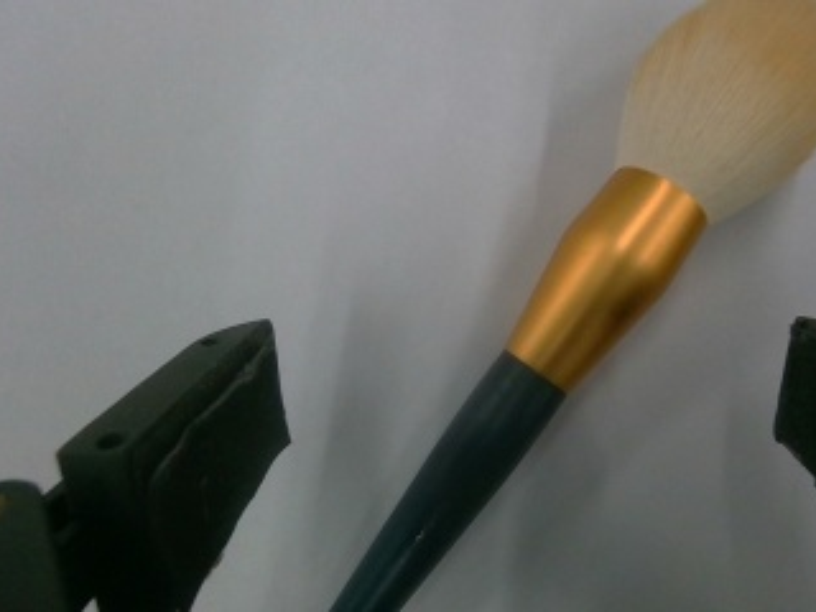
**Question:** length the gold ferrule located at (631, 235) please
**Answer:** Roughly 46 mm

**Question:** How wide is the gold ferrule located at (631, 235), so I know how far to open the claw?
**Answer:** Roughly 22 mm

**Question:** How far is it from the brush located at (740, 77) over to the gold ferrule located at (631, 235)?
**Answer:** Roughly 37 mm

